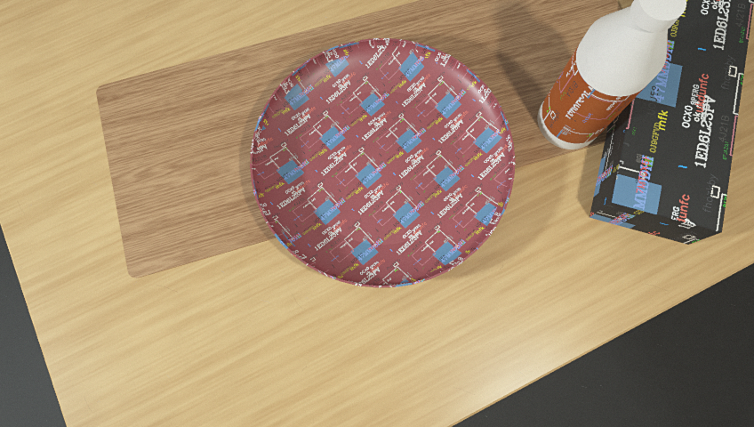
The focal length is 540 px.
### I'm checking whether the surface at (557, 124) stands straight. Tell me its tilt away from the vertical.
0°

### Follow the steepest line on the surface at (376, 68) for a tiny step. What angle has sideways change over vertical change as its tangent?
69°

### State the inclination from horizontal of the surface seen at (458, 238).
23°

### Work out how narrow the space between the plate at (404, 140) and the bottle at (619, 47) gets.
3.8 cm

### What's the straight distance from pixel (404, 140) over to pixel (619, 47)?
20.7 cm

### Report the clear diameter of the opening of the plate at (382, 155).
23.7 cm

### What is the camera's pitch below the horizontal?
75°

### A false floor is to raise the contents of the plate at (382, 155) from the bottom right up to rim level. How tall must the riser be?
2.6 cm

